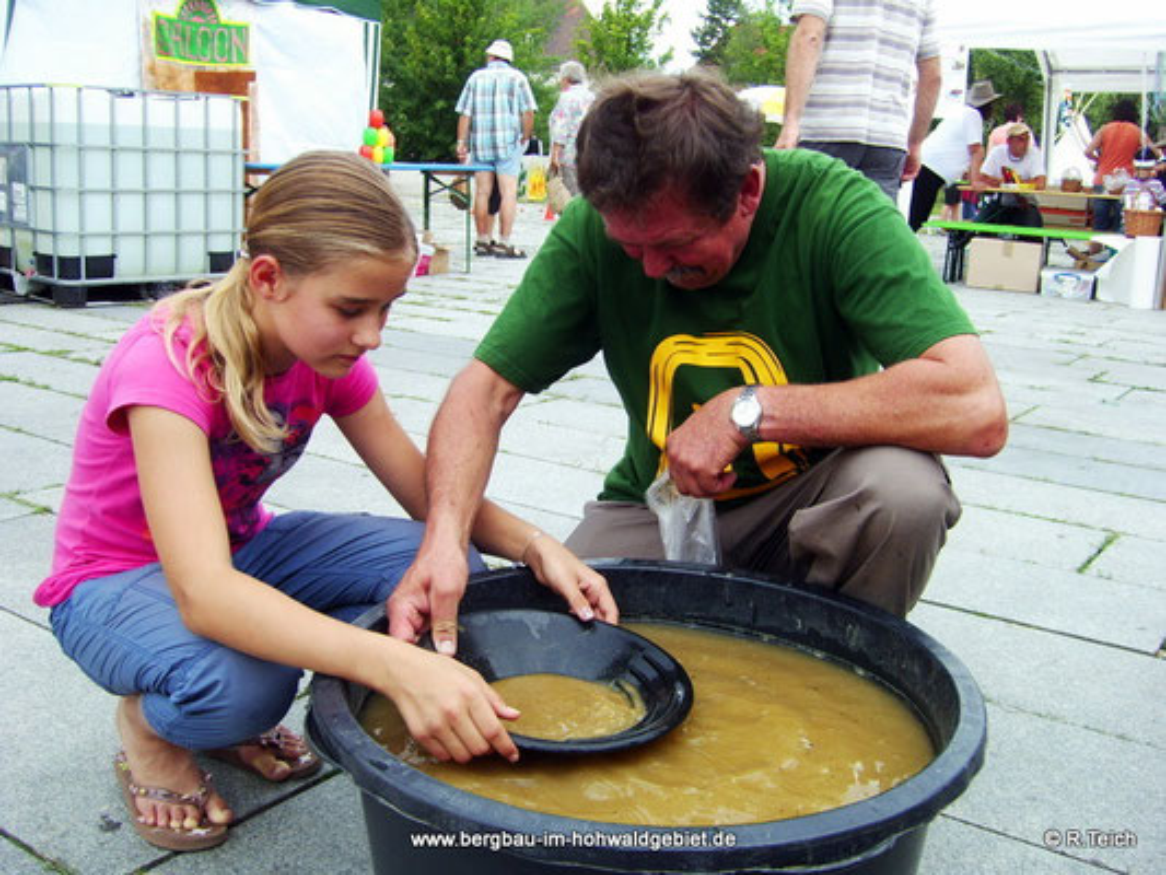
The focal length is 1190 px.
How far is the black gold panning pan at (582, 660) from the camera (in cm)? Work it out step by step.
Edge pixels: (455, 657), (689, 677)
Physical span ≈ 34.7 cm
Apparent span = √((689 − 455)² + (677 − 657)²) = 235 px
Distance from the camera = focal length × physical span ÷ apparent span = 1190 × 34.7 ÷ 235 = 175.7 cm
